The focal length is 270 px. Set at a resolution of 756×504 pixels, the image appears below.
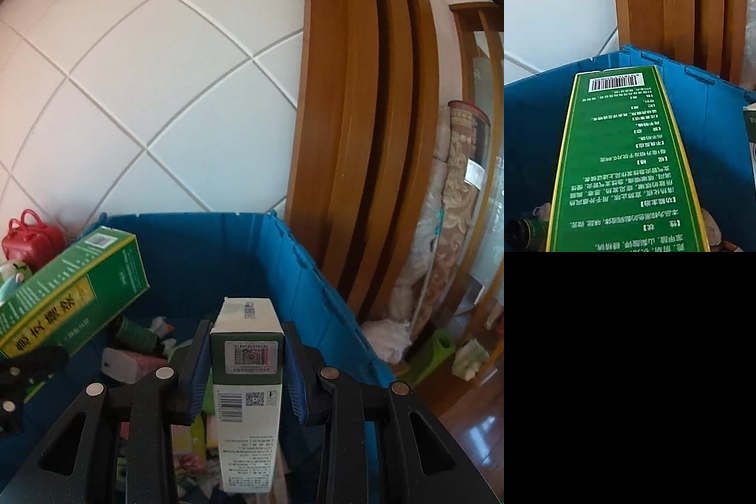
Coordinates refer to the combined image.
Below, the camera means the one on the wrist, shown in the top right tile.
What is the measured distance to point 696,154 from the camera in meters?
0.45

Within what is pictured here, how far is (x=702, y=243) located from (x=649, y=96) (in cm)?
8.1

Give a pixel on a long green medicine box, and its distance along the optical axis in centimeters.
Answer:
[627, 210], 8.7 centimeters

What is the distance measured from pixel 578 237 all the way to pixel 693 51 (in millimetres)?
824

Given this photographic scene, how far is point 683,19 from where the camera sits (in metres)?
0.69

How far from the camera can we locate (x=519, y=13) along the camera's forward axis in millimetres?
583

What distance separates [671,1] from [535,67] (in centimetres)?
40.4

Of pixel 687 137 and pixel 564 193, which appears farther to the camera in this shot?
pixel 687 137

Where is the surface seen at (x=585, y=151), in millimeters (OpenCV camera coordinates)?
(-19, 11, 111)

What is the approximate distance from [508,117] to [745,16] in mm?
836

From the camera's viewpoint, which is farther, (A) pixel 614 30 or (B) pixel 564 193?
(A) pixel 614 30

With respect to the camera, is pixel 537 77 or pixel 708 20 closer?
pixel 537 77

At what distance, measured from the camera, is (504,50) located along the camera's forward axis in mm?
600

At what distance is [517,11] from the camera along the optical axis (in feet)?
1.90

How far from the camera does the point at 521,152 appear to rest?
1.608 ft

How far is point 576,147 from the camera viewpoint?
113 millimetres

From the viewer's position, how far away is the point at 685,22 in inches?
27.61

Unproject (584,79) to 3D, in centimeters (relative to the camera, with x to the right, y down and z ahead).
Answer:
(-2.8, -2.9, 15.8)
